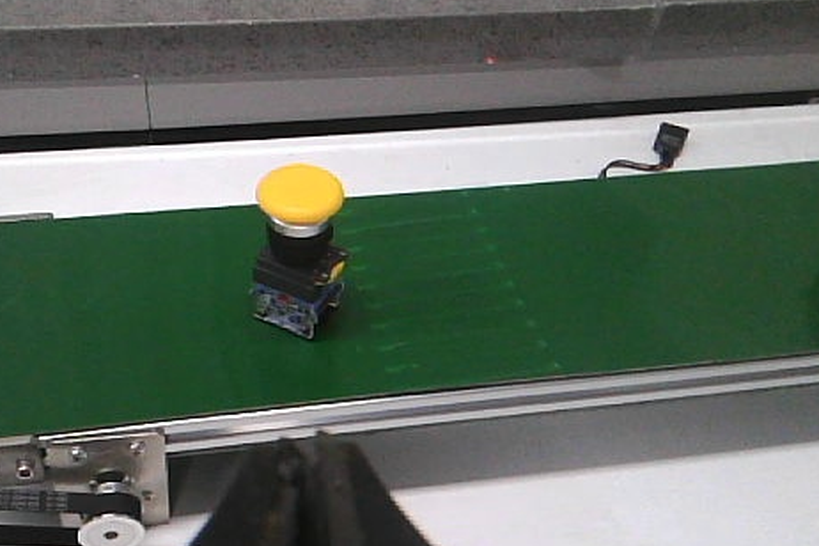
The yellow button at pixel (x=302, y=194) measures 4 centimetres across.
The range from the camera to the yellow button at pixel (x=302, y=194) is 37 centimetres.
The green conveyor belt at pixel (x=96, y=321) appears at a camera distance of 41 centimetres.
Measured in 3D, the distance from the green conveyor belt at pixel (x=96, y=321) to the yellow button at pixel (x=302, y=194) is 12 centimetres.
